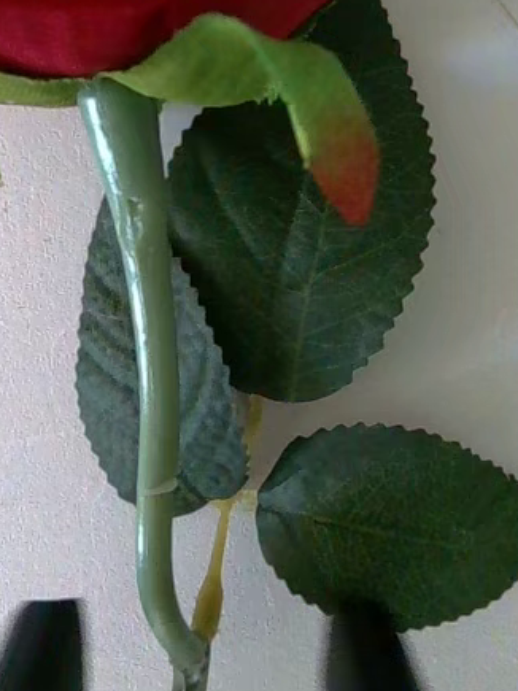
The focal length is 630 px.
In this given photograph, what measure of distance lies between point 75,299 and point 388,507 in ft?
0.216

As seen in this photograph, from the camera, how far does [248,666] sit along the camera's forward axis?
125 millimetres

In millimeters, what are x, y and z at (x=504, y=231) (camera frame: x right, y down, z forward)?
(43, -20, 113)

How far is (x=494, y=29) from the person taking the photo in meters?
0.108

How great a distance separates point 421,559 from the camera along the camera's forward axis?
10.9 centimetres

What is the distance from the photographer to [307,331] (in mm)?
106

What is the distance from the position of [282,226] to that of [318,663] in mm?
85

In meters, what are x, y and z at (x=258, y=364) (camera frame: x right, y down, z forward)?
(0.000, 0.003, 0.107)

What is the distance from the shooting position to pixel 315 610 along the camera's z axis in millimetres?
124

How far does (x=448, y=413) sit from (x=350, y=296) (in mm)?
32

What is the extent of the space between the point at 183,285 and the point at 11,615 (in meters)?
0.076

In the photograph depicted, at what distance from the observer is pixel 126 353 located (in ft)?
0.350

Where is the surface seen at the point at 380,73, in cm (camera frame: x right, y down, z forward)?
(2.0, -4.5, 10.3)

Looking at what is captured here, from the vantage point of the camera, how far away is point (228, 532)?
0.120 m

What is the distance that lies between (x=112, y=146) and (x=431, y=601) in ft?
0.298

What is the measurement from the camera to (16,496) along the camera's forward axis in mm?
118

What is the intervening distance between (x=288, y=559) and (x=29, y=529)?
51mm

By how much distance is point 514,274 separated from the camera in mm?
114
